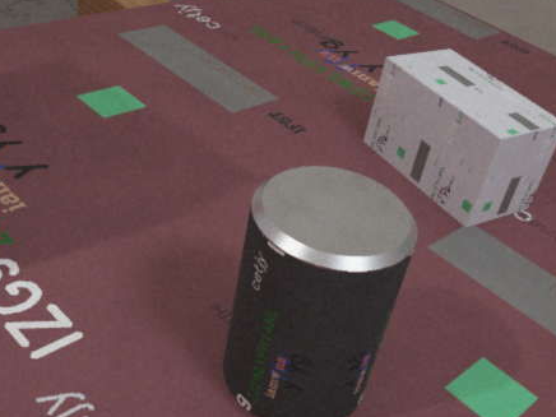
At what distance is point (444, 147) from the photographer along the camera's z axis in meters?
0.53

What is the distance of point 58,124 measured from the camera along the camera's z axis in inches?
21.74

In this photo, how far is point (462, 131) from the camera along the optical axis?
0.52 m

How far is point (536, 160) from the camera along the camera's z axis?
0.53 m

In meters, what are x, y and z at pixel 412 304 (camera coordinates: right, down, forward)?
(0.082, 0.058, 0.454)

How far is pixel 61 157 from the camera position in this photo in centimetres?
51.9

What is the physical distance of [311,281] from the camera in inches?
12.00

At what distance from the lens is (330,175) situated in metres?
0.35

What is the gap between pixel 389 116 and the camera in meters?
0.57

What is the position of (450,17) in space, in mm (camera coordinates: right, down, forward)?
(200, -221, 881)

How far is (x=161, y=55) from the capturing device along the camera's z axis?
0.67m
